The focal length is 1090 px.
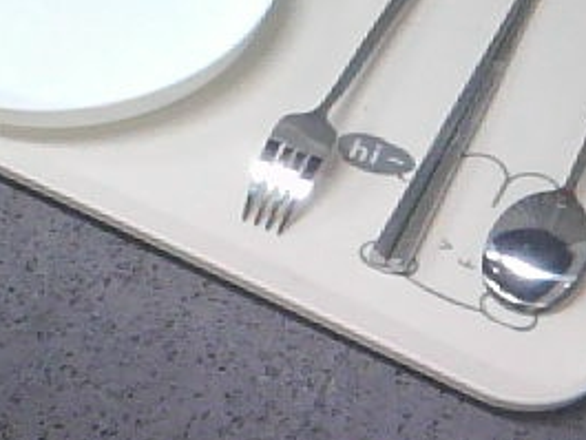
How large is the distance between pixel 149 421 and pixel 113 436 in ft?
0.041

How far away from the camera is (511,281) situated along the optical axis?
0.389m

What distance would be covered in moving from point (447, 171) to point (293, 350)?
0.321 feet

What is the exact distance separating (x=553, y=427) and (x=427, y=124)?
5.40 inches

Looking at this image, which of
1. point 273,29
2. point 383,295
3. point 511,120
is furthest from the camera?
point 273,29

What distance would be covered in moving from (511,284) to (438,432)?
0.064 meters

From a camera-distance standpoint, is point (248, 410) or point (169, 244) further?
point (169, 244)

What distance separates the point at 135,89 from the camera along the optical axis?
439 mm

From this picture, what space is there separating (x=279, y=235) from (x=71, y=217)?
0.258ft

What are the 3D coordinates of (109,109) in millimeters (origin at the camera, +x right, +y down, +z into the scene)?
(-70, -42, 417)

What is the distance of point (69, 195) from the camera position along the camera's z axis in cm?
40.0

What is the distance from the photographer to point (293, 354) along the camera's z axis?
37.4 centimetres

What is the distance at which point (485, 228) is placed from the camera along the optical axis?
1.340 ft

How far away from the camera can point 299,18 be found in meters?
0.474

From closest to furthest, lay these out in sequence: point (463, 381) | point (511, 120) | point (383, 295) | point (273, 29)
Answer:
point (463, 381) < point (383, 295) < point (511, 120) < point (273, 29)

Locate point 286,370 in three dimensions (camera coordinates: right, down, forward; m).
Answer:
(-0.002, 0.051, 0.370)

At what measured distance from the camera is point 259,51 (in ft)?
1.513

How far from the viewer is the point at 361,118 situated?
44.0cm

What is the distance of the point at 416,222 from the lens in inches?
15.91

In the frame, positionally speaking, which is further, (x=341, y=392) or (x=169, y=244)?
(x=169, y=244)

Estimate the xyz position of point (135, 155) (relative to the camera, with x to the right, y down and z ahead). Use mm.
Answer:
(-61, -25, 425)

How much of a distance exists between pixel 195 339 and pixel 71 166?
0.301 ft

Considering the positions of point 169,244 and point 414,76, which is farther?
point 414,76
